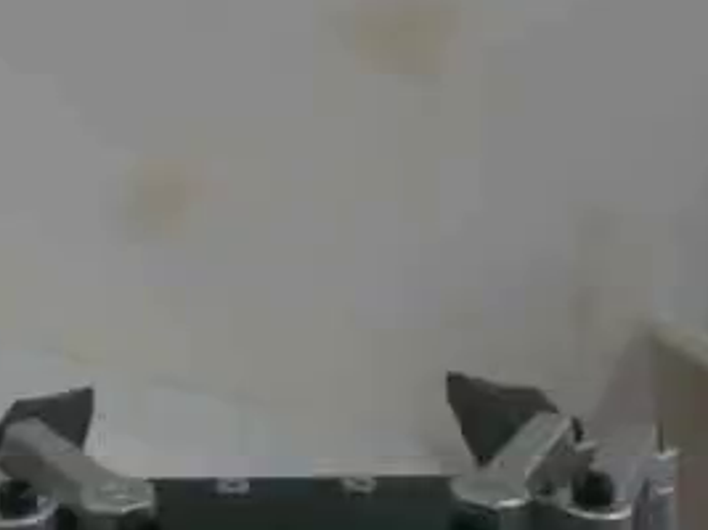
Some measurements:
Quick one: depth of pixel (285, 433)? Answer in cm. 69.0
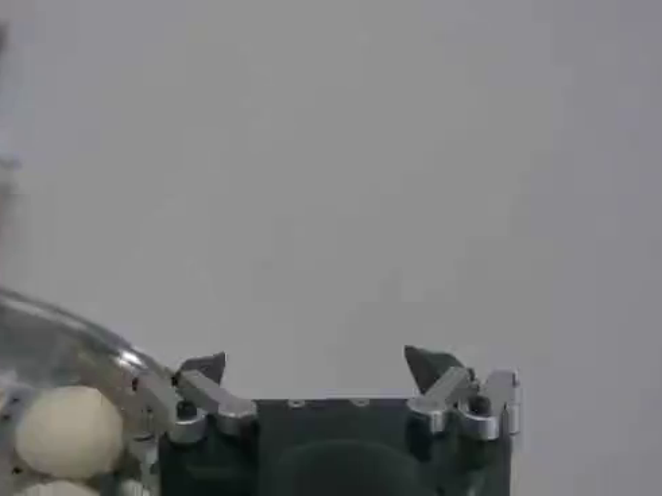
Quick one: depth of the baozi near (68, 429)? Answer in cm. 29.2
